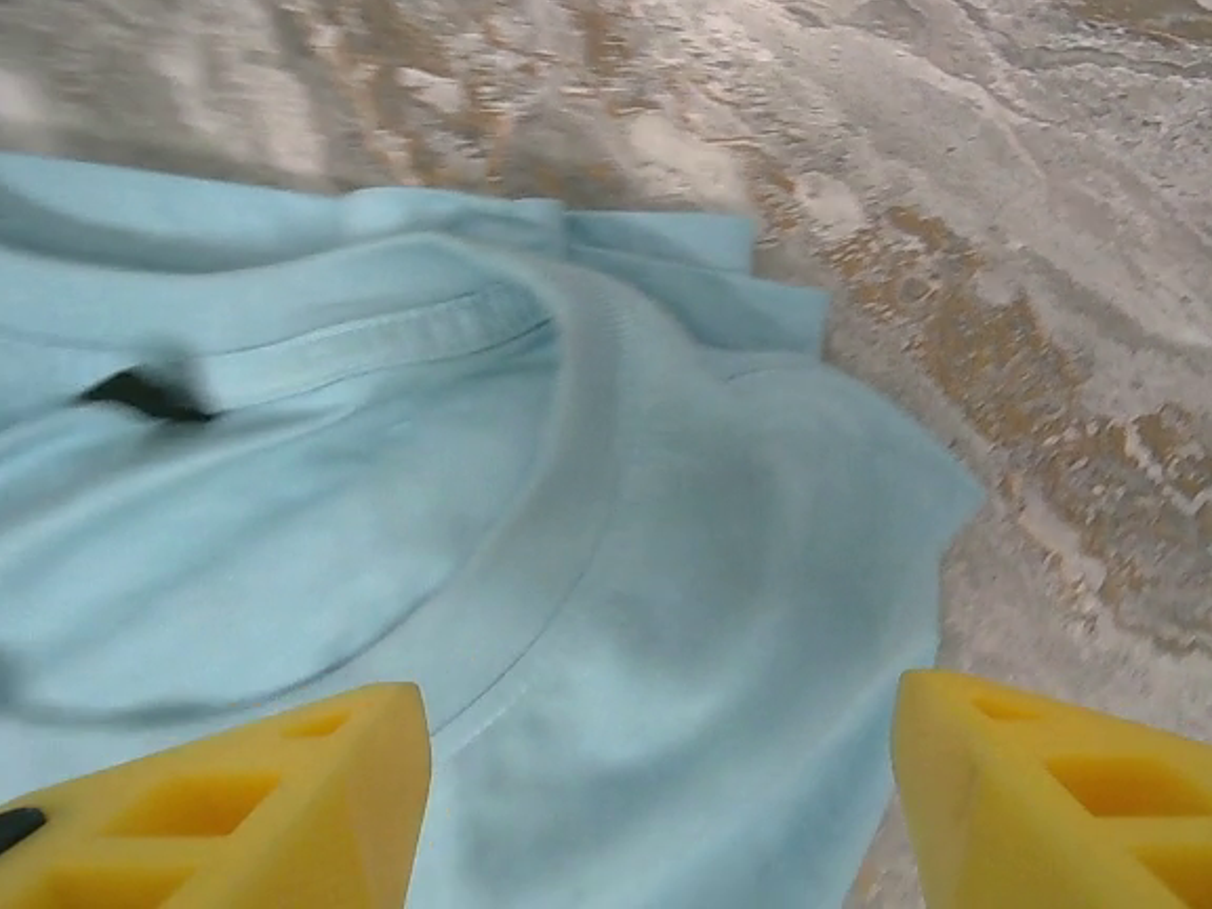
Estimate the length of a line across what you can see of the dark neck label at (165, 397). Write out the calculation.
Actual span ≈ 2.3 cm
Endpoints: (100, 381), (208, 408)
Span in the image = √((208 − 100)² + (408 − 381)²) = 111 px
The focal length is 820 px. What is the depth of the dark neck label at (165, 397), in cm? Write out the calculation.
Distance from the camera = focal length × actual span / span in the image = 820 × 2.3 / 111 = 17.0 cm
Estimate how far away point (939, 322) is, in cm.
17.6
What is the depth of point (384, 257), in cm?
15.9
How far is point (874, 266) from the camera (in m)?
0.178
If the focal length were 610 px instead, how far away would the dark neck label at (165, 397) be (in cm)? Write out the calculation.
Distance from the camera = focal length × actual span / span in the image = 610 × 2.3 / 111 = 12.6 cm
